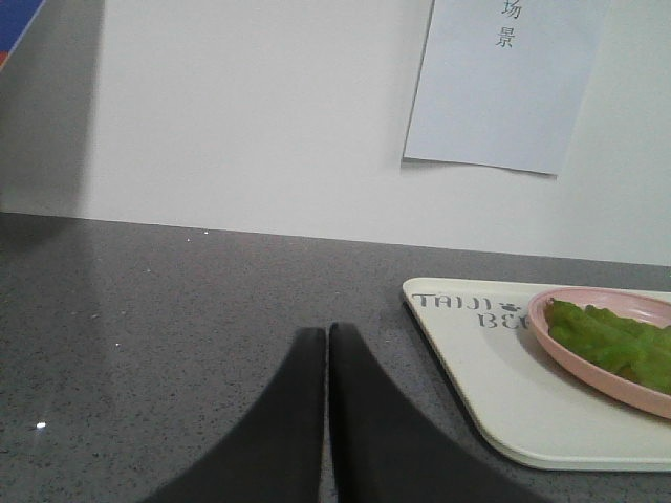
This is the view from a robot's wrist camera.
> Point to a round pink plate.
column 618, row 378
> Find the vegetables and give the pixel.
column 613, row 341
> Depth reading at pixel column 35, row 304? A rough figure will do. Write numbers in words.
Forty-three centimetres.
